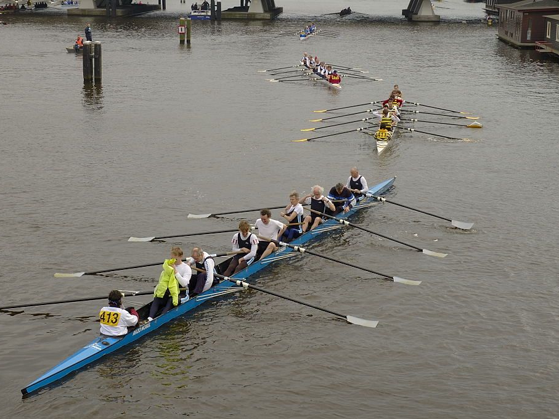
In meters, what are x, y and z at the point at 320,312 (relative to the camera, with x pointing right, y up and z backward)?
(0.93, -2.33, -16.59)

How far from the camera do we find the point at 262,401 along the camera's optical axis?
1341 centimetres

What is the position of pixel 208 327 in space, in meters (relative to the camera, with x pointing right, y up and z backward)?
(-1.54, -2.54, -15.80)

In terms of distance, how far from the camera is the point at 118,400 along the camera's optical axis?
13262 mm

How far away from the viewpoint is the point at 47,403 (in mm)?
13029

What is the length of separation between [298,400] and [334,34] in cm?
6752

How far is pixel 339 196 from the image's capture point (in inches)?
870

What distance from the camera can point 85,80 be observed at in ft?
146

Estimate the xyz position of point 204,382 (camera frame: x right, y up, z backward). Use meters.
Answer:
(-1.41, -3.28, -13.91)

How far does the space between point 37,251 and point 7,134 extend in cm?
1448

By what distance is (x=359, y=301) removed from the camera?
56.2 ft

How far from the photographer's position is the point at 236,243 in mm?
17876

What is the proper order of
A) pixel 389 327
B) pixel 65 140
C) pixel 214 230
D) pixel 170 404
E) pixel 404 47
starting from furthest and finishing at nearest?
pixel 404 47, pixel 65 140, pixel 214 230, pixel 389 327, pixel 170 404

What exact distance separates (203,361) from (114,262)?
542 centimetres

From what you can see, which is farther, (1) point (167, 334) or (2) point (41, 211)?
(2) point (41, 211)

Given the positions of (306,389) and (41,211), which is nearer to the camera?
(306,389)

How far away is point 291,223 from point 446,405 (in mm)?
7756

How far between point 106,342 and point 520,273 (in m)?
10.4

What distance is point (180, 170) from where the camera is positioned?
89.0 ft

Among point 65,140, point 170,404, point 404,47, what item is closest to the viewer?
point 170,404

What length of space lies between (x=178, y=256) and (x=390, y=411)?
5331 millimetres

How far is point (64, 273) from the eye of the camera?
705 inches

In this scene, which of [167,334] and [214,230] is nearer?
[167,334]
